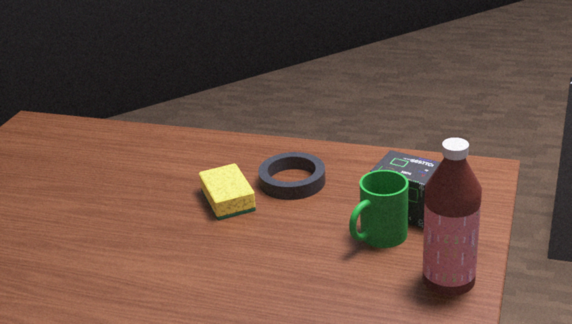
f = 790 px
Estimate the real-world distance between the bottle at (451,223) and the mug at (382,209). (Unit: cm)
Around 13.7 cm.

What's the z-distance of the sponge at (227,192) from the camera, in cm?
I'd say 117.7 cm.

Tell me the distance from the viewpoint to the surface at (562,241). (Unit: cm)
Maybe 246.9 cm.

What's the camera's distance to the mug at (382,209), in cm?
Maybe 106.0 cm.

What's the camera depth reading for the bottle at (451,223), in cm?
94.2 cm, roughly.

Ranking the surface at (164,242) and the surface at (471,235) by distance from the camera, which comes out farther?
I'd go with the surface at (164,242).

